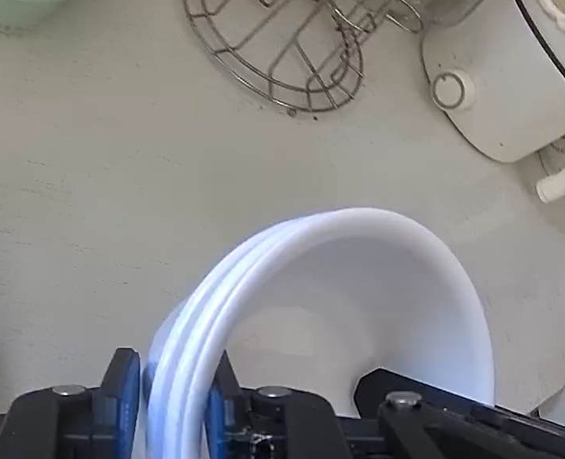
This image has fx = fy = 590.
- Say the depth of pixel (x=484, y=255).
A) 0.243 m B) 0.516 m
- B)
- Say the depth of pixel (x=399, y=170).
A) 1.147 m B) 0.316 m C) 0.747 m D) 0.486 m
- D)
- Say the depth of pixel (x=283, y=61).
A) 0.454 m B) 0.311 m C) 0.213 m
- A)
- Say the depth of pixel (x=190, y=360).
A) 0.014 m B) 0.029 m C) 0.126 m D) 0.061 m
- C)
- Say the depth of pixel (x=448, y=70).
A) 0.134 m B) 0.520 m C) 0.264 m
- B)
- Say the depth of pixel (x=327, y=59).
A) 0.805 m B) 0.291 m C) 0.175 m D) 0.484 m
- D)
